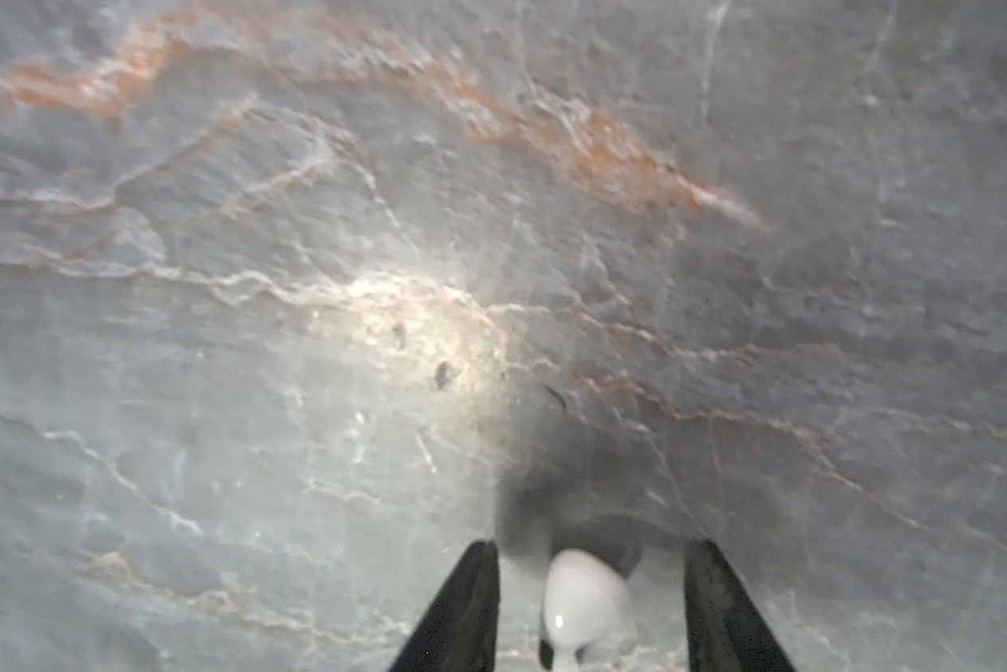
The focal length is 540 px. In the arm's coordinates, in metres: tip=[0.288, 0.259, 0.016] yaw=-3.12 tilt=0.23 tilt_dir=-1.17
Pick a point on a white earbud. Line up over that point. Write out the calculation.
White earbud: pixel (583, 588)
Spot straight below the gripper: (588, 577)
Gap right in the image: about -0.001 m
Gap up in the image: about 0.001 m
Image right, in the arm's axes = (cos(yaw), sin(yaw)) = (cos(-3.12), sin(-3.12)) = (-1.000, -0.022)
Image up, in the arm's axes = (-sin(yaw), cos(yaw)) = (0.022, -1.000)
Move = gap right * image right + gap up * image up = -0.001 * (-1.000, -0.022) + 0.001 * (0.022, -1.000) = (0.001, -0.001) m
Goal = tip + move = (0.288, 0.259) + (0.001, -0.001) = (0.289, 0.258) m
Length of the move = sqrt(0.001^2 + (-0.001)^2) = 0.001 m
Lined up already (within 0.02 m)? 0.001 < 0.02, so yes
